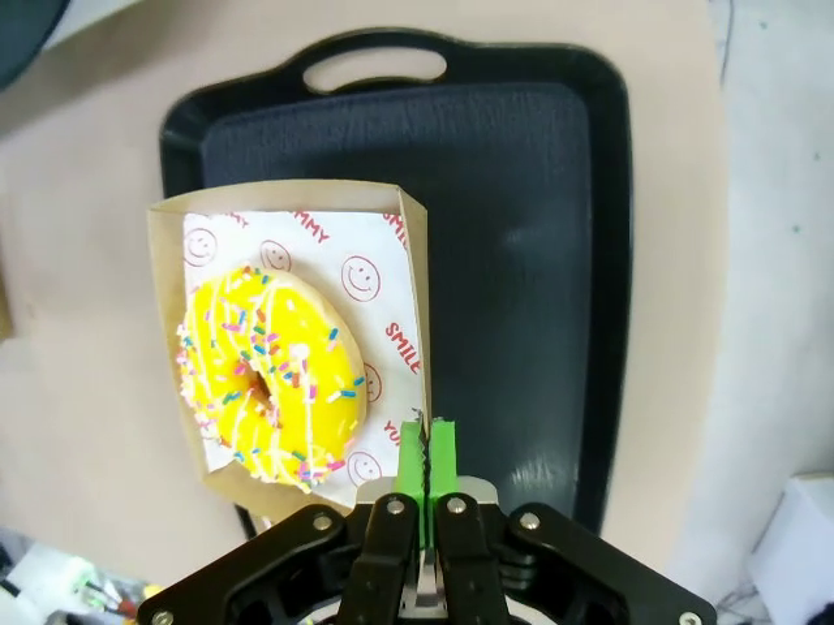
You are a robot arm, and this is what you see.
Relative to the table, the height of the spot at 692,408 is 0 mm.
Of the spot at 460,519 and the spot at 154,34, the spot at 460,519 is higher.
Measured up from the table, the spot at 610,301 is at 17 mm.
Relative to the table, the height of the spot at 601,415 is 15 mm.
